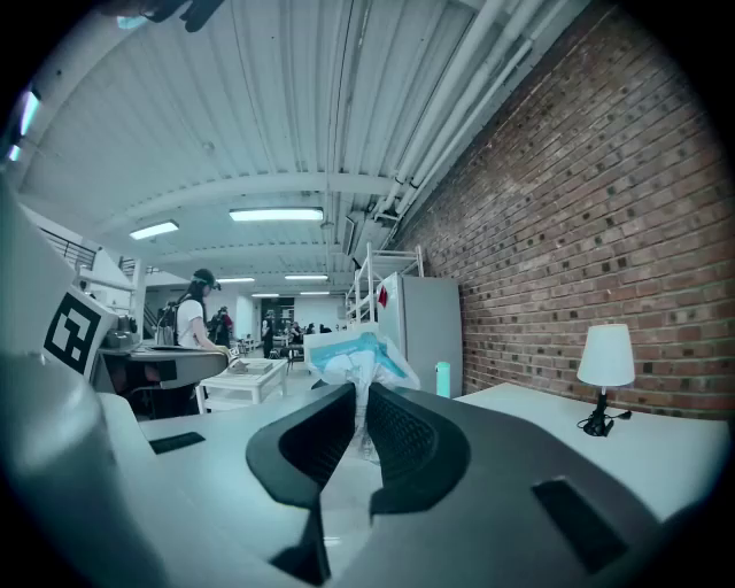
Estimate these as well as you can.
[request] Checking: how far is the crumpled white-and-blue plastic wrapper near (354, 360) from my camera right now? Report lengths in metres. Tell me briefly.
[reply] 0.11 m from the camera.
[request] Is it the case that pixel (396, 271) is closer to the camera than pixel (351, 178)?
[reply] no
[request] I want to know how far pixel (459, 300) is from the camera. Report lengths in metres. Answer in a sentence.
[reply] That's 1.36 m.
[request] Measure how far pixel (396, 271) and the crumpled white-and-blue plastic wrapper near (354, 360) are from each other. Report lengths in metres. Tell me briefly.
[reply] Roughly 2.22 m.
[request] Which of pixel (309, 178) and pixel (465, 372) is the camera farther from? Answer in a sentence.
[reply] That would be pixel (309, 178).
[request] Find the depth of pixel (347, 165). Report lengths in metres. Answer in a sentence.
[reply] Its depth is about 1.72 m.
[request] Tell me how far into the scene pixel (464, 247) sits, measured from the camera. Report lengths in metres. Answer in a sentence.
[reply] That's 1.28 m.
